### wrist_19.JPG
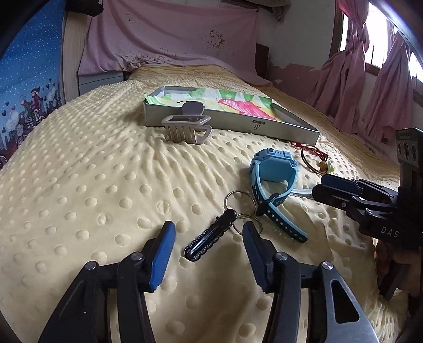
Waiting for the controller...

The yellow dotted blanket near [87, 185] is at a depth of 11.7 centimeters.
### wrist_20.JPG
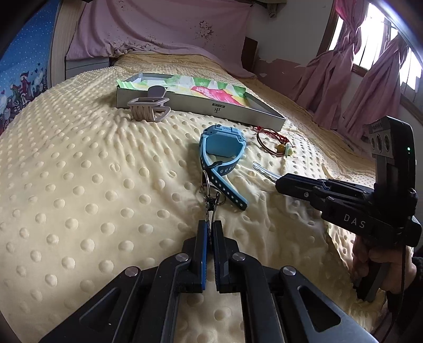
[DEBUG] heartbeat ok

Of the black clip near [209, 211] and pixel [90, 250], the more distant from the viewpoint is the black clip near [209, 211].
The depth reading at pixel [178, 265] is 6.6 centimeters.
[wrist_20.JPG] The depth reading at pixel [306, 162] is 25.9 centimeters.
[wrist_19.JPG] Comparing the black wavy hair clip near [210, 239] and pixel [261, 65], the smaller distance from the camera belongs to the black wavy hair clip near [210, 239].
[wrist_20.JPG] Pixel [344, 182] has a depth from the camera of 16.7 centimeters.
